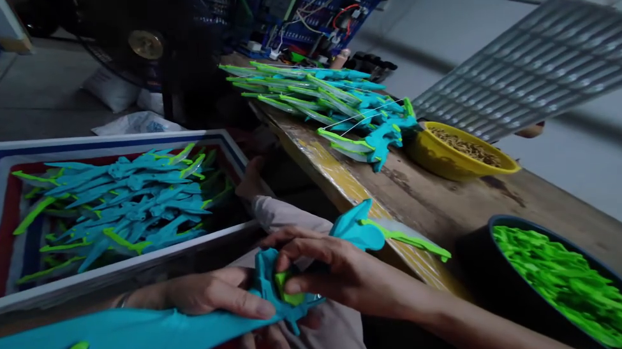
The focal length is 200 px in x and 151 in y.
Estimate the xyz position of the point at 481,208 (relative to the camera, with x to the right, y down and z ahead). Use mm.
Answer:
(495, 136, 789)

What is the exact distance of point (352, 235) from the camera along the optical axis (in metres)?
0.299

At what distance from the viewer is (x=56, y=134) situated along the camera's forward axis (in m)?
0.825

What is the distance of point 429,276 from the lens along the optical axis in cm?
46.5

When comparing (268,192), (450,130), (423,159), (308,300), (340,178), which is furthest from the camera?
(450,130)

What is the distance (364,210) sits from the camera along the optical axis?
0.349 metres

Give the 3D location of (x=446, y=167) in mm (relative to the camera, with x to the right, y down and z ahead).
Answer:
(414, -34, 792)

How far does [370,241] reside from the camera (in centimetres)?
31.4

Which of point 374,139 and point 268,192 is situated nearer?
point 374,139

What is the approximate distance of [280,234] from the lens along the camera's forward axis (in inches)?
9.42

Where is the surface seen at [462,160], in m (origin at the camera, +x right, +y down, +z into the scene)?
(0.444, -0.061, 0.772)

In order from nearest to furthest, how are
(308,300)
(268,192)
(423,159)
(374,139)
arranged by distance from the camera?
(308,300) < (374,139) < (268,192) < (423,159)

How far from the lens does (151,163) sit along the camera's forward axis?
2.177ft

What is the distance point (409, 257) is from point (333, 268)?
0.333 meters

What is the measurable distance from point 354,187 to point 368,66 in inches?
100.52

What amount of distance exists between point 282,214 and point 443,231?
39.1 cm

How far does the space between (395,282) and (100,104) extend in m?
1.927

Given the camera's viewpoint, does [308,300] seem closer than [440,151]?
Yes

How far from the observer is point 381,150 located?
0.675 meters

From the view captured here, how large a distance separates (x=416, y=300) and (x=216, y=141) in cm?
95.2

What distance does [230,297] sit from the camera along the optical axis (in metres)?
0.173

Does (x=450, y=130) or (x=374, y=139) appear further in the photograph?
(x=450, y=130)

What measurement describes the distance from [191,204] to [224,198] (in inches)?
5.50
